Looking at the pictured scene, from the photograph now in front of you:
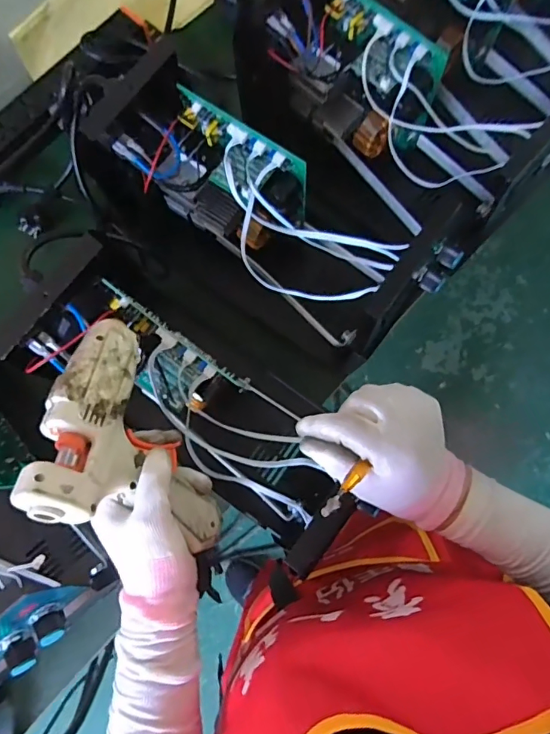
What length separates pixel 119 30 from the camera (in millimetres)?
638

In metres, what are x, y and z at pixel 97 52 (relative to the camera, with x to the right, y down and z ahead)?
(-0.239, -0.421, 0.621)

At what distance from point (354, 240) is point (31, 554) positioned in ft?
1.677

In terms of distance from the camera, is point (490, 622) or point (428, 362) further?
point (428, 362)

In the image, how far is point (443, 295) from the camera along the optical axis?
1432mm

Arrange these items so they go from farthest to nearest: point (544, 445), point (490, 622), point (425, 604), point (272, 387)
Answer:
point (544, 445), point (272, 387), point (425, 604), point (490, 622)

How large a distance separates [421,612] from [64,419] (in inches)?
11.03

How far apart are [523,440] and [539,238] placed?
0.601 metres

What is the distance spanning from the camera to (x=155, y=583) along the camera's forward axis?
340mm

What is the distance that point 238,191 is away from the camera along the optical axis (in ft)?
1.491

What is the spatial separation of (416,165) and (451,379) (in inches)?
35.89

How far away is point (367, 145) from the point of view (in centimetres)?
57.3

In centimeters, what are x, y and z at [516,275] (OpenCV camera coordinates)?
(73.1, -27.7, 140.6)

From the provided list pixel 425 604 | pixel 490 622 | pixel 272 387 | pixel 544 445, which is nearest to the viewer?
pixel 490 622

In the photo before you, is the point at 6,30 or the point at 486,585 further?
the point at 6,30

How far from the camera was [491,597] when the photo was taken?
1.029ft

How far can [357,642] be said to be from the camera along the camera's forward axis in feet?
0.960

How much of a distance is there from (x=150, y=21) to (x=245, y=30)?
28.8 centimetres

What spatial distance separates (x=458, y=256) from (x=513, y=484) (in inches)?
45.59

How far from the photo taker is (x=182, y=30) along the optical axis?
2.313 ft

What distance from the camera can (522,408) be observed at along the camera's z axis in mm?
1366

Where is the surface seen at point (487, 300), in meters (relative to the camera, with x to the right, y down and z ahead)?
(0.647, -0.202, 1.415)

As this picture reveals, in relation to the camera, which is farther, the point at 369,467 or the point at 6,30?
the point at 6,30
